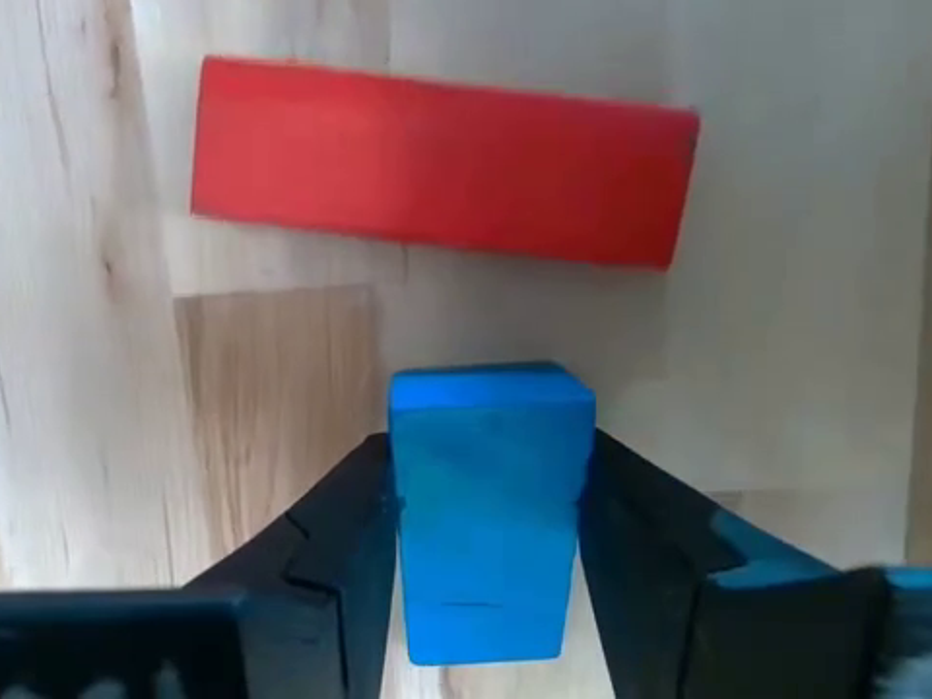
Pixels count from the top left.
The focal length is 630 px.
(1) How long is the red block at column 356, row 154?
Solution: My estimate is 2.9in.
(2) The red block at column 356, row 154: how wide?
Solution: Around 0.9in across.
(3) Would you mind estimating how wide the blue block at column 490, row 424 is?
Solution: 1.1in wide.
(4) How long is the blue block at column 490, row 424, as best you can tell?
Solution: Roughly 2.1in at its longest.
